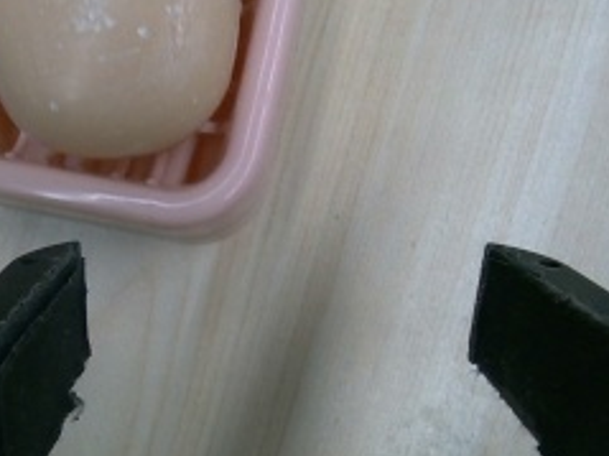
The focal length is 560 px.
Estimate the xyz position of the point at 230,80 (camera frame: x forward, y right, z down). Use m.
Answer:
(0.122, -0.017, -0.033)

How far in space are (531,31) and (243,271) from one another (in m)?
0.101

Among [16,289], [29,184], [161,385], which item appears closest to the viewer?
[16,289]

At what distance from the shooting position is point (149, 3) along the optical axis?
4.19 inches

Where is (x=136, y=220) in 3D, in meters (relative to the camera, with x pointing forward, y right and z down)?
(0.117, -0.037, -0.002)

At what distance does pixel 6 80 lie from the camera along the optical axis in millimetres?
107

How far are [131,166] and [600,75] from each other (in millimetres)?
126

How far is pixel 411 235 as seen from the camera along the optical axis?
0.152m

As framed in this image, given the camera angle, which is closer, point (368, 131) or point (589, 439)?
point (589, 439)

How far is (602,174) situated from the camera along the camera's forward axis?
0.515 ft

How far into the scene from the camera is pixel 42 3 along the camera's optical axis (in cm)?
10.5

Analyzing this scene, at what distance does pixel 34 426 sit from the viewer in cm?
7.0

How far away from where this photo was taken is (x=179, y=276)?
14.6 cm

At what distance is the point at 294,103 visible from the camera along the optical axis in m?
0.152

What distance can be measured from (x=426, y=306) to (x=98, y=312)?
8.8 cm

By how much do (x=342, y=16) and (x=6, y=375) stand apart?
0.128 metres

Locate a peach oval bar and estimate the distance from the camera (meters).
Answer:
[108, 39], 0.105 meters
